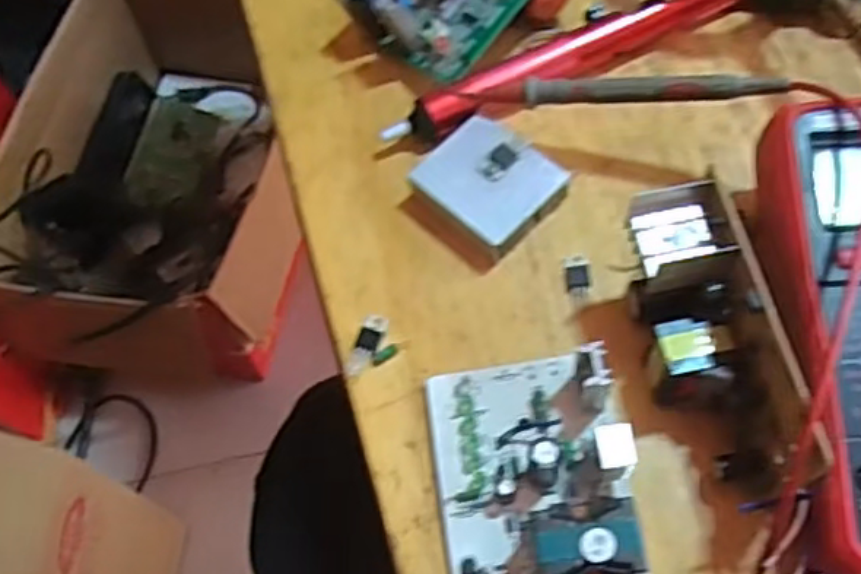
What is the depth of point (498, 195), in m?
0.38
